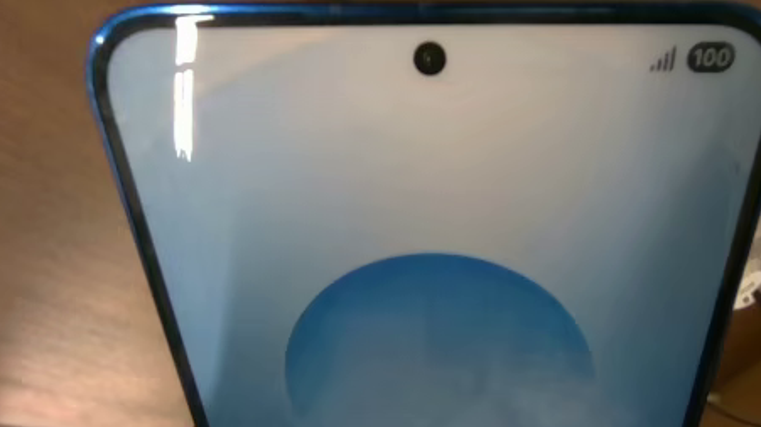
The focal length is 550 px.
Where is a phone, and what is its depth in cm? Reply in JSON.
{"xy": [444, 184], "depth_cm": 6.2}
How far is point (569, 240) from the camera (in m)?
0.065
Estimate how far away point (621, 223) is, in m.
0.063
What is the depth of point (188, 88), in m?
0.058
